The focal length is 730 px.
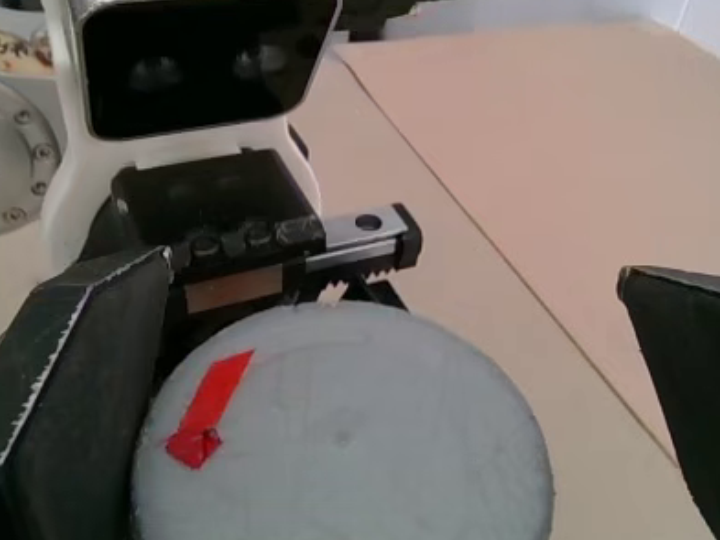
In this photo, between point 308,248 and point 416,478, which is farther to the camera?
point 308,248

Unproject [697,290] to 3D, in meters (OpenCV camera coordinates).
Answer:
(0.039, 0.002, 0.085)

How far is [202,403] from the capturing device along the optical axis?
0.089 m

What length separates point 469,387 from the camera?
94 millimetres

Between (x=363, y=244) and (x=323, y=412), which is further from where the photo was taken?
(x=363, y=244)

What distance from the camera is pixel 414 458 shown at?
0.086m

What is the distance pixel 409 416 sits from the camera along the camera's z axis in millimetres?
89

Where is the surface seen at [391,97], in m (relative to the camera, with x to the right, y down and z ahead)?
(0.027, -0.148, 0.613)

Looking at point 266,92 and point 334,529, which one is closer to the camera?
point 334,529

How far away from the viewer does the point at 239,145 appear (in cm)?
15.2

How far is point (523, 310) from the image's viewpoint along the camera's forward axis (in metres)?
0.425

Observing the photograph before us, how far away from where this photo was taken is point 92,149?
141 mm

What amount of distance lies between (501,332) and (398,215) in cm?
26.4

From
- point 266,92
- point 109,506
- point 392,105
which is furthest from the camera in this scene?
point 392,105

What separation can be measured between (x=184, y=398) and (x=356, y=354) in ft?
0.073

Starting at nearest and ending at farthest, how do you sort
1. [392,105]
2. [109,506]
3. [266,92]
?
[109,506], [266,92], [392,105]

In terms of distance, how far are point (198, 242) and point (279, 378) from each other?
0.049 metres

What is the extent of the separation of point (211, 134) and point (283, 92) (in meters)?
0.019

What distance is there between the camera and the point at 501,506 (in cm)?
8.3

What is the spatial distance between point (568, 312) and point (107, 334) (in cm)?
38.2

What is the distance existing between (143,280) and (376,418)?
3.2 centimetres

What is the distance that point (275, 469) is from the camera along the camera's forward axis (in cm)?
8.3

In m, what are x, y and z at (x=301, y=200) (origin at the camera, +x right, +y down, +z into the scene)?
(-0.012, -0.014, 0.146)
